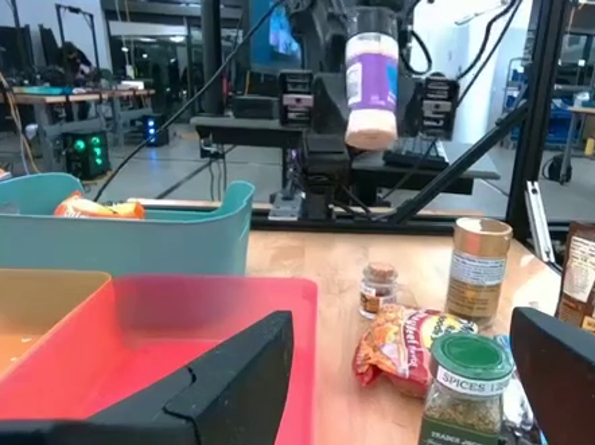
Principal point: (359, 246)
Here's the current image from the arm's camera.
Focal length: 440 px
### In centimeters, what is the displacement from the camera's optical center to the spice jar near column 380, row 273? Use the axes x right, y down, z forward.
[2.4, 3.0, 48.9]

